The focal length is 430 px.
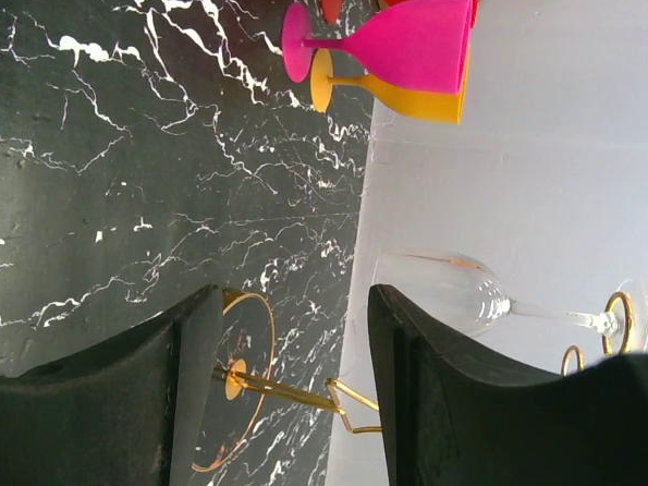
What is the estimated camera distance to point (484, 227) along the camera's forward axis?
0.77 meters

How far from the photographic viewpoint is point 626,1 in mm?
671

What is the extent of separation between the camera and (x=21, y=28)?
18.1cm

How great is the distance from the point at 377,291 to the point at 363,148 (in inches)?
25.70

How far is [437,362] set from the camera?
0.08 meters

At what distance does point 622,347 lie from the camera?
279 mm

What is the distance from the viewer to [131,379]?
2.81 inches

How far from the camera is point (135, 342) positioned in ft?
0.29

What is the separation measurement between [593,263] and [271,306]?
0.57 m

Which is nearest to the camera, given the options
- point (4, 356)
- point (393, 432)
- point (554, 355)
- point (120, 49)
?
point (393, 432)

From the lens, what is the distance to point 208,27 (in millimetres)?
299

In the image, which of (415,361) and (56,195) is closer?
(415,361)

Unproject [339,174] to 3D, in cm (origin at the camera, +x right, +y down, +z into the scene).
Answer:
(2.3, -10.2, 64.6)

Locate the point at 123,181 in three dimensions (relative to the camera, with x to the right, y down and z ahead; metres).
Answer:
(-0.117, -0.036, 0.248)

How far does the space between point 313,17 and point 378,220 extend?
0.42 m

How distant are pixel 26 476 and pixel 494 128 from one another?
804mm

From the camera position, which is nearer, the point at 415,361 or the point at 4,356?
the point at 415,361

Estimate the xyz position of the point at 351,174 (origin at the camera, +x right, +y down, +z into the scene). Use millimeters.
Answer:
(45, -112, 706)

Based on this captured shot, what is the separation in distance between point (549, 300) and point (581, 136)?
28.1 cm

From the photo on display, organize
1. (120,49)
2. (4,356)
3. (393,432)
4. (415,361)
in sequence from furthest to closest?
(120,49) → (4,356) → (393,432) → (415,361)

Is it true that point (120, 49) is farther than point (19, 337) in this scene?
Yes

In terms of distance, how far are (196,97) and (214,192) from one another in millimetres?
73

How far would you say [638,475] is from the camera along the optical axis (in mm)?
34
